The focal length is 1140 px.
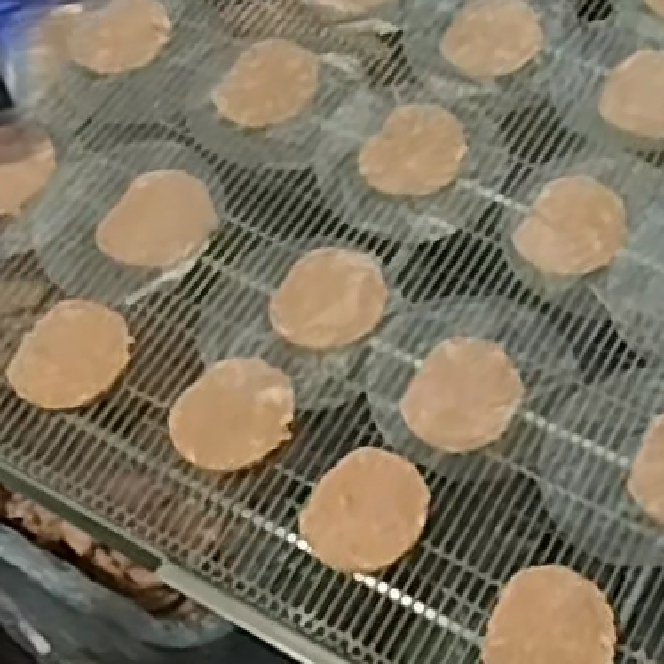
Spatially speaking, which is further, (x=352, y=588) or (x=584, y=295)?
(x=584, y=295)

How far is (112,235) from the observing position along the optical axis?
0.730 m

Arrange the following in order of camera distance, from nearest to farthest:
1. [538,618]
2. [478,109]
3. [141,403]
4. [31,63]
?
1. [538,618]
2. [141,403]
3. [478,109]
4. [31,63]

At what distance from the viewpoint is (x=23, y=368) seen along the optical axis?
69.0 centimetres

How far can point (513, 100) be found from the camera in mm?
759

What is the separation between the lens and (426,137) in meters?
0.749

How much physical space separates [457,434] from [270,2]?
1.196ft

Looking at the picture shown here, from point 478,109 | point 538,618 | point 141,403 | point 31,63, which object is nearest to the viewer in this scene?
point 538,618

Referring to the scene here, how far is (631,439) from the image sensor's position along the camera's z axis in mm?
634

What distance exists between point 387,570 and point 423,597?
0.024 metres

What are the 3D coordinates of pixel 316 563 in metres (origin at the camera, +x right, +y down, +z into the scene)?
(-0.008, 0.126, 0.619)

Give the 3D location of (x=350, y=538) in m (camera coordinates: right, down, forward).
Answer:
(0.010, 0.111, 0.612)

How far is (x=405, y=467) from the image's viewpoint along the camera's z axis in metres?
0.630

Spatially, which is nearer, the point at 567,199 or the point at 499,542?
the point at 499,542

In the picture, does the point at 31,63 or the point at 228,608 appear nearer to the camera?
the point at 228,608

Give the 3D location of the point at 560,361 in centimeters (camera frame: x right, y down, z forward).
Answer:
(13.3, 1.7, 66.2)

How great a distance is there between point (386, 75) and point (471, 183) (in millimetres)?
105

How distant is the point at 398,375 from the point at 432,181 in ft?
0.463

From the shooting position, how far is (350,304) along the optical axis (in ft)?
2.250

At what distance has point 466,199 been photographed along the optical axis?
723 millimetres

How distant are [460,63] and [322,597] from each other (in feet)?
1.244

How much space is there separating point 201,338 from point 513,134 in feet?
0.802

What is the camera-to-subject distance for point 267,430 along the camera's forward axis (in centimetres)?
65.2
